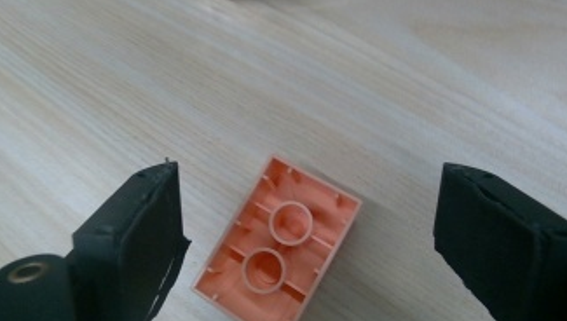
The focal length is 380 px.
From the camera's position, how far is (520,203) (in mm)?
72

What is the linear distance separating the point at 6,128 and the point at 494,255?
0.191 metres

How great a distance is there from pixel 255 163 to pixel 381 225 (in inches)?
2.01

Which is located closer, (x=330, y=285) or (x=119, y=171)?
(x=330, y=285)

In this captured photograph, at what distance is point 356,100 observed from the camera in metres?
0.145

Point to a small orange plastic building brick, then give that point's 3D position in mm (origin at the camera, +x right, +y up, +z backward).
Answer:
[280, 253], at (-1, -28, -115)

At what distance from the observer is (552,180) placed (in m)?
0.129

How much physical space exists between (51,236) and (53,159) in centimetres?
3.2

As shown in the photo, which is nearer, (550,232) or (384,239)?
(550,232)

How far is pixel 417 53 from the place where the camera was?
0.482ft

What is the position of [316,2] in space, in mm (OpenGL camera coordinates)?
(14, 66, -159)

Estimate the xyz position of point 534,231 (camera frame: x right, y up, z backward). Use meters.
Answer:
(0.041, -0.012, -0.063)

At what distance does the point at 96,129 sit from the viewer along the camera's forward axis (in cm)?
15.8

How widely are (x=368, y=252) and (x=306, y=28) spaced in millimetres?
92

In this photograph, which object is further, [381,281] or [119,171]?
[119,171]

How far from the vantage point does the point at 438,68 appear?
0.144 m

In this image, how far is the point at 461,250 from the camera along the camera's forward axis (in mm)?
85

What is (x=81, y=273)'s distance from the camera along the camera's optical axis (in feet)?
0.215
